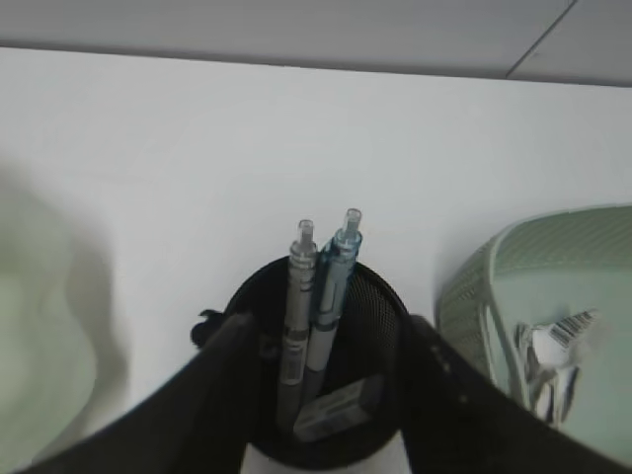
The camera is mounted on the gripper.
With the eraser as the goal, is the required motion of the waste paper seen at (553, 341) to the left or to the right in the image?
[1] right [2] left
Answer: [2]
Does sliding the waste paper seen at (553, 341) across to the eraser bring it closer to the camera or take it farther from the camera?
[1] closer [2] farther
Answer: [1]
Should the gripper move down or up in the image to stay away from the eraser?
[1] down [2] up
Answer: [2]
